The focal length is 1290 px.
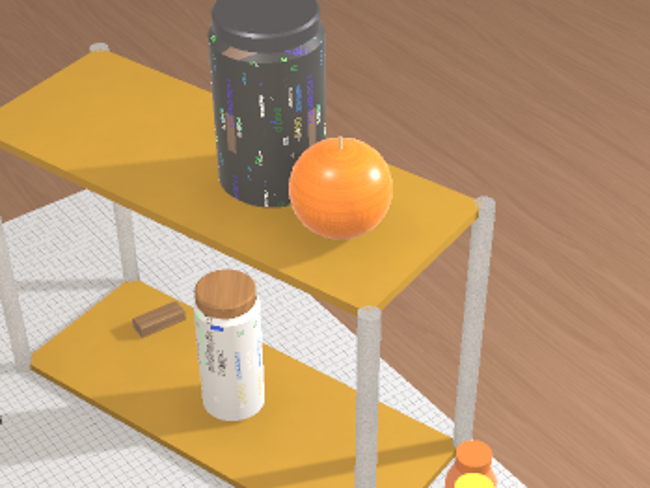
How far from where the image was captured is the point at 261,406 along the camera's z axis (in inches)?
48.64

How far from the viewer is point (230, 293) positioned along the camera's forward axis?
1.151 meters

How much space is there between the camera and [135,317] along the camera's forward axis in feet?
4.349

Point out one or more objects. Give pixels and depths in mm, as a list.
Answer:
- jar [230, 345]: 1161 mm
- block [159, 319]: 1323 mm

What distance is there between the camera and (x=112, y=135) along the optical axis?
43.74 inches

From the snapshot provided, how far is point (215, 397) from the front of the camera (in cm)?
120.8

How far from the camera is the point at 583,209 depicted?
258.5cm
